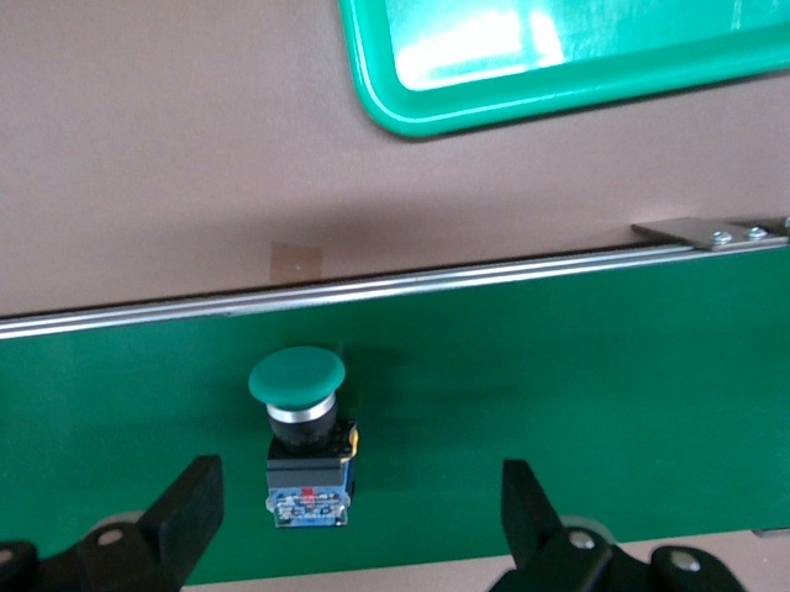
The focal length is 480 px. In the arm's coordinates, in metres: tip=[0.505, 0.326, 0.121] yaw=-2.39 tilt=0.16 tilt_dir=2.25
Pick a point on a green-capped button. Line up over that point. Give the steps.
Green-capped button: at (301, 433)
Where the gripper would land: (374, 397)
Gap right in the image ≈ -0.027 m
Gap up in the image ≈ -0.001 m
Image right, in the arm's axes = (cos(yaw), sin(yaw)) = (cos(-2.39), sin(-2.39)) = (-0.731, -0.683)
Image up, in the arm's axes = (-sin(yaw), cos(yaw)) = (0.683, -0.731)
Move = gap right × image right + gap up × image up = -0.027 × (-0.731, -0.683) + (-0.001) × (0.683, -0.731) = (0.019, 0.019) m
New position = tip + move = (0.505, 0.326) + (0.019, 0.019) = (0.524, 0.345) m
Distance to move = √(0.019² + 0.019²) = 0.027 m
Lined up before moving (within 0.02 m)? 0.027 ≥ 0.02, so no
